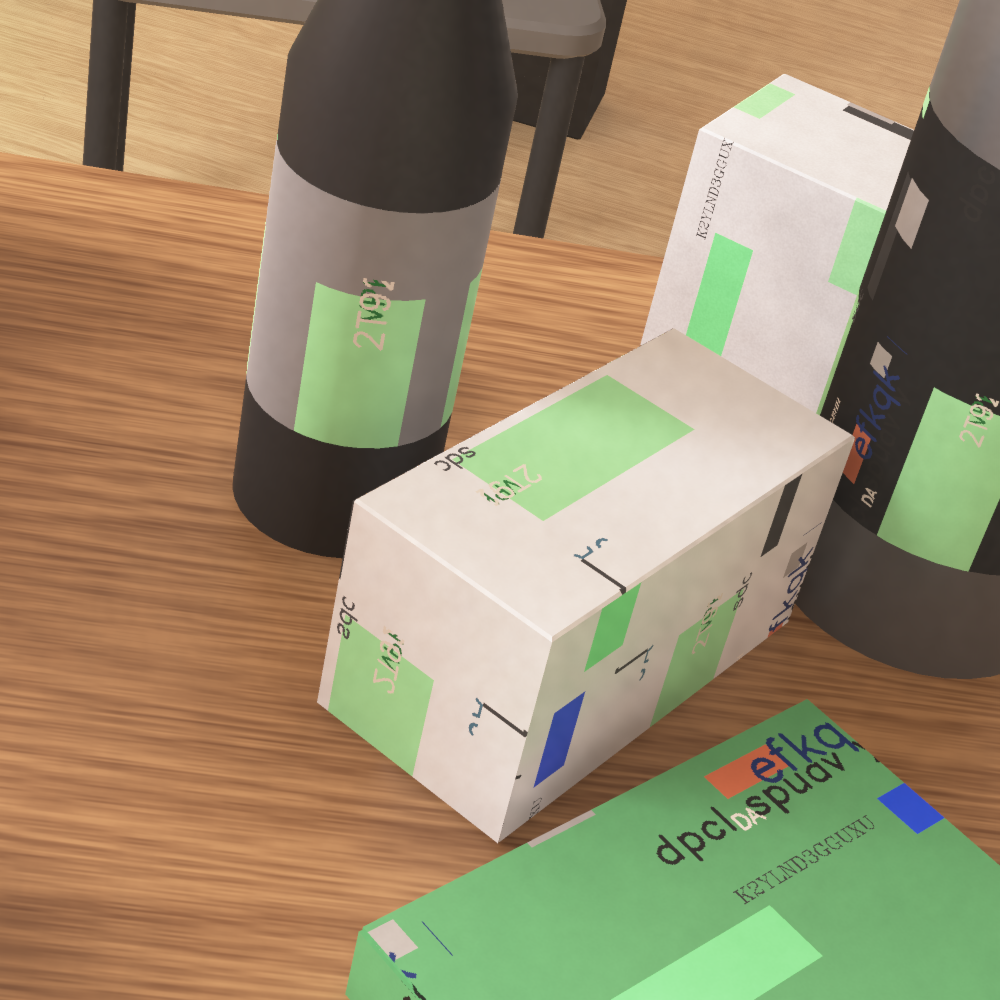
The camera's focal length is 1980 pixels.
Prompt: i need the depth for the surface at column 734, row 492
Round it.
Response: 0.51 metres.

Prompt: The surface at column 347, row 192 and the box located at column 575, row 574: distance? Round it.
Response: 0.11 metres.

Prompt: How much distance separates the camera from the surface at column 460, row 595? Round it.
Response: 0.47 metres.

